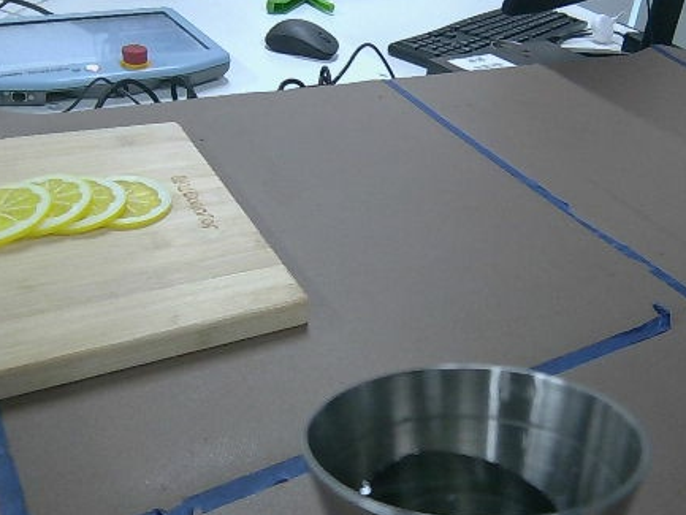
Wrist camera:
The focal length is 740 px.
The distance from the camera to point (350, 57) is 1093 mm.
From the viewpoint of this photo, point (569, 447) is 137 mm away.
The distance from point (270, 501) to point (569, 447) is 196 mm.
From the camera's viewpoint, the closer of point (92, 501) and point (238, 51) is point (92, 501).
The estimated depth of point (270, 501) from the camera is 307 mm.
